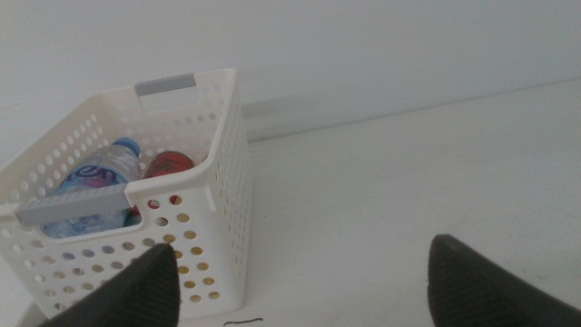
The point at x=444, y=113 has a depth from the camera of 61.1 cm.
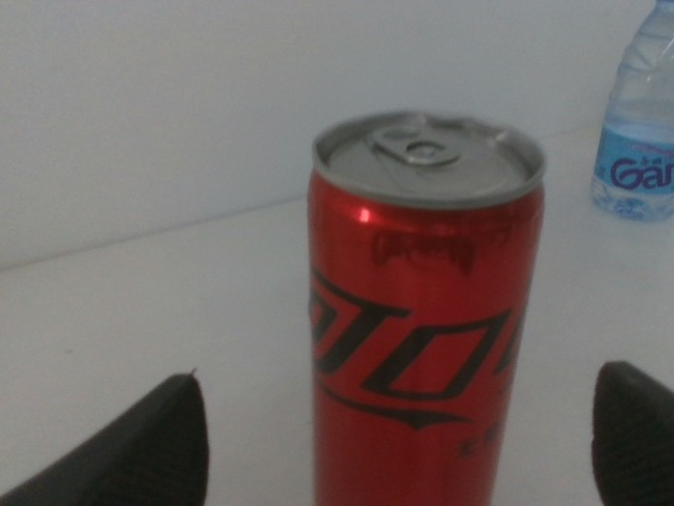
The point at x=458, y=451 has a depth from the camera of 18.2 cm.
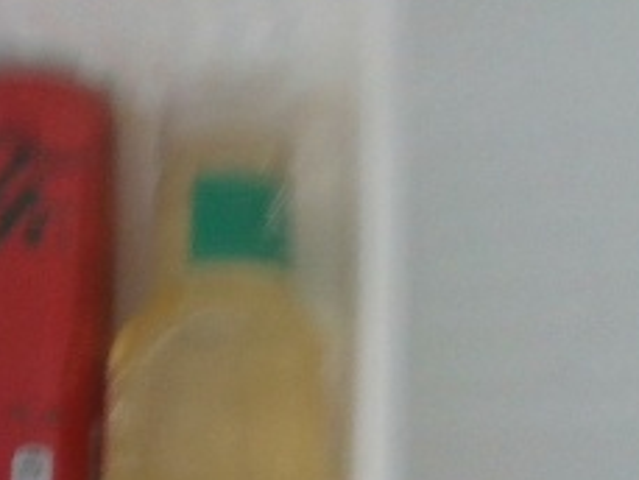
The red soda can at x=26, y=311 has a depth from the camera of 33.2 cm.
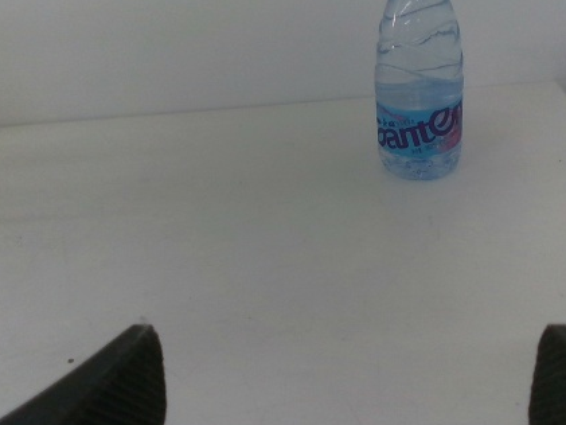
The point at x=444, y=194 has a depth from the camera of 44.6 cm.
